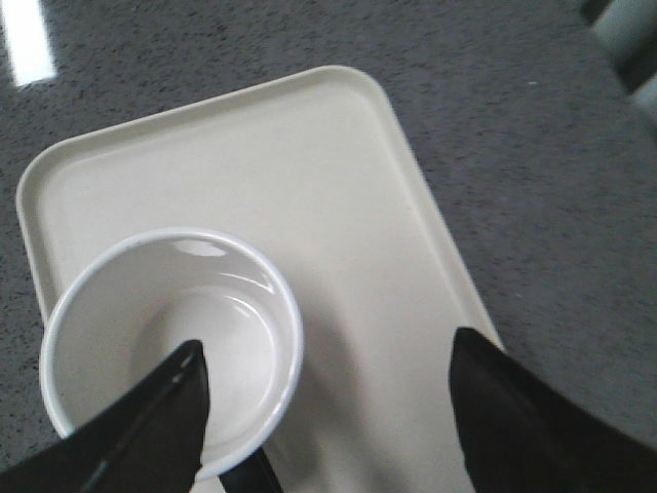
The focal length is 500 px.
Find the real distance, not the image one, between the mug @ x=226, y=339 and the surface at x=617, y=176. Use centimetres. roughly 27.2 cm
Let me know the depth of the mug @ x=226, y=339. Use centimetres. It's 27.7 cm away.
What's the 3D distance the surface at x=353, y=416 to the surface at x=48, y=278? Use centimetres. About 18.2 cm apart.
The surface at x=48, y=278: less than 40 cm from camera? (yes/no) yes
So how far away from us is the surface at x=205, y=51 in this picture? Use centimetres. Looks like 33.5 cm.
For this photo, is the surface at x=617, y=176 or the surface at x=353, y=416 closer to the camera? I'd say the surface at x=353, y=416.
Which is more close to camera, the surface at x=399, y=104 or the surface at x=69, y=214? The surface at x=69, y=214, it seems.
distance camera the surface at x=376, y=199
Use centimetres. It's roughly 31.1 cm from the lens.
